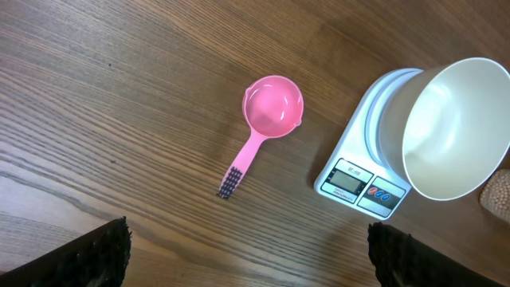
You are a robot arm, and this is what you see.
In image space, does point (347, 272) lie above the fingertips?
no
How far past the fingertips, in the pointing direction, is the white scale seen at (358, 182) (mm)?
244
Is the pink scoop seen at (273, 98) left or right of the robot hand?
right
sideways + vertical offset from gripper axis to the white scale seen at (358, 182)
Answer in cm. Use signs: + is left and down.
-15.2, 14.4
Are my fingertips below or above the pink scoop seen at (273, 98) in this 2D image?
below
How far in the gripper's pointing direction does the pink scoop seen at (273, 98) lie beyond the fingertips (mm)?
251
